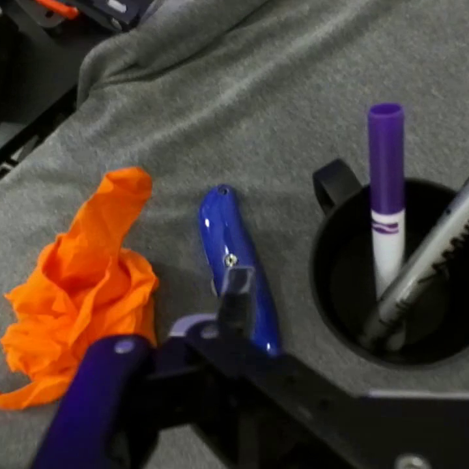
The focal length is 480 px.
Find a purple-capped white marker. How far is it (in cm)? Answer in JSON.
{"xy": [387, 163], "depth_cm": 19.3}
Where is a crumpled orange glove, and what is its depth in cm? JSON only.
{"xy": [83, 299], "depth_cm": 29.2}
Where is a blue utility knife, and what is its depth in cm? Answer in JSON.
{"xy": [232, 241], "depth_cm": 33.1}
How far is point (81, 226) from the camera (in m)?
0.275
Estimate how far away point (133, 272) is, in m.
0.296
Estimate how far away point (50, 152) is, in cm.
36.8
